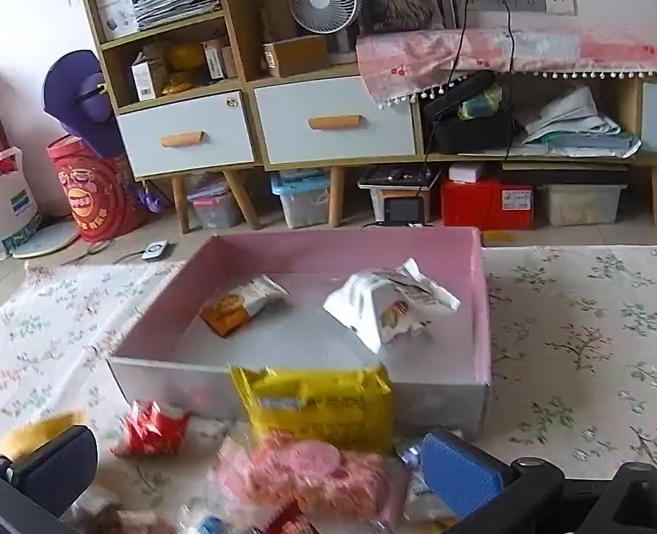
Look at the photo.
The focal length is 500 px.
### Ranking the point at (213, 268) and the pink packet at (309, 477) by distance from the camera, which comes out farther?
point at (213, 268)

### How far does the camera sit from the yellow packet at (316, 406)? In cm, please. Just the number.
25.5

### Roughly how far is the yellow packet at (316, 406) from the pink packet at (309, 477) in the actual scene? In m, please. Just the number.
0.038

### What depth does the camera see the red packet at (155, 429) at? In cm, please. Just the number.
27.5

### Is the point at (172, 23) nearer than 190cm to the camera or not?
yes

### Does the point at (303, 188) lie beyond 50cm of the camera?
yes

